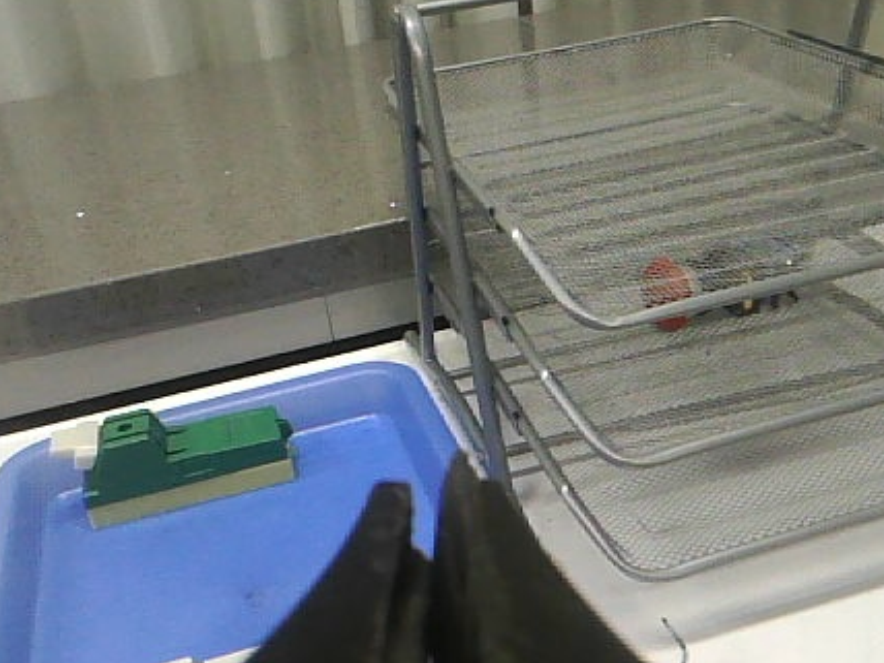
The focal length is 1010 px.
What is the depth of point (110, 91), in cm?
120.8
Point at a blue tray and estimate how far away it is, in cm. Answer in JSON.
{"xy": [79, 606], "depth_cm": 53.3}
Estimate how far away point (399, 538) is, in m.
0.105
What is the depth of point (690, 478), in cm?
56.1
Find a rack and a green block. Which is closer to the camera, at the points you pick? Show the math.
Rack: at (754, 253), depth ≈ 46.2 cm
Green block: at (153, 465), depth ≈ 58.3 cm
Comparison: 46.2 < 58.3
Answer: rack
